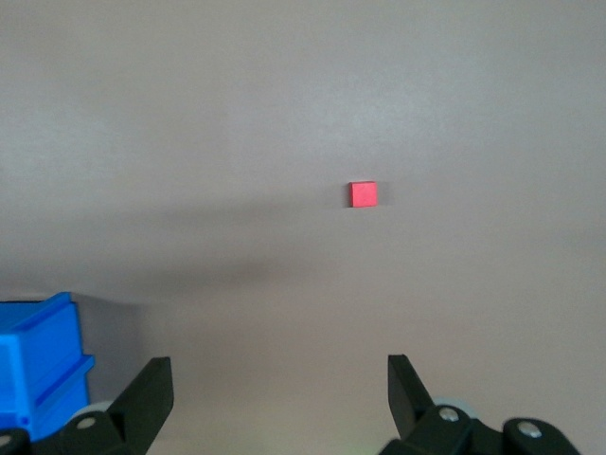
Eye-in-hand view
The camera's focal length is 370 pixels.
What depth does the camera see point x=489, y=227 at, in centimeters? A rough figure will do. Roughly 58 cm from the viewpoint.
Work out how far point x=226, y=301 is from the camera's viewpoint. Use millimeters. Point x=226, y=301 sits about 616 mm away.
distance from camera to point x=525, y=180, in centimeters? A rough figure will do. I'd say 57 cm.
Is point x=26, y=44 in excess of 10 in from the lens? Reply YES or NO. YES
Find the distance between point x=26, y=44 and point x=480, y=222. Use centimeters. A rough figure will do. Straight line: 74 cm.
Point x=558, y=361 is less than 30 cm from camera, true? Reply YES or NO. NO
